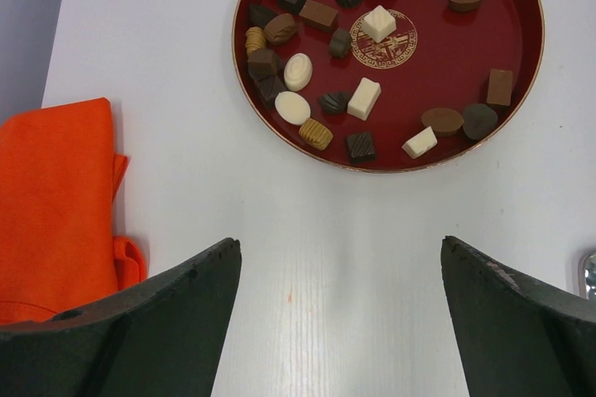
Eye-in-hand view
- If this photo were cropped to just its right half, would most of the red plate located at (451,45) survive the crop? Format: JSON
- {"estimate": "yes"}
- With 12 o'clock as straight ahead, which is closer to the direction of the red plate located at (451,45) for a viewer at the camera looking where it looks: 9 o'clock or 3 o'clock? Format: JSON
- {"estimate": "3 o'clock"}
